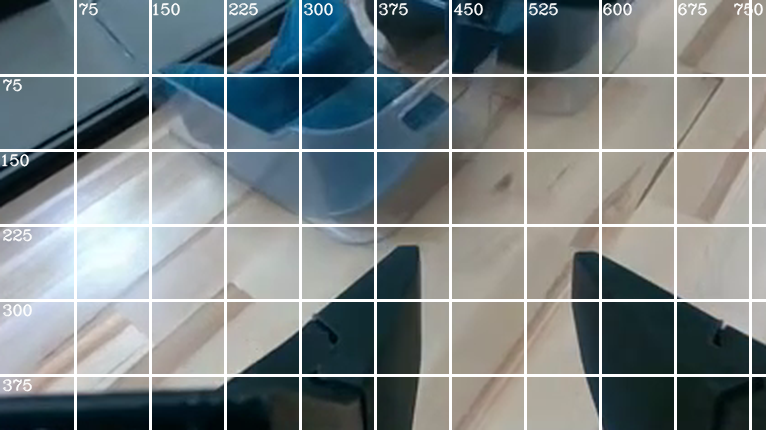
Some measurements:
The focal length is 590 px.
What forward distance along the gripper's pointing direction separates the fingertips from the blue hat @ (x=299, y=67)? It's 0.289 m.
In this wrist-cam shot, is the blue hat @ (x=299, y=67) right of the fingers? No
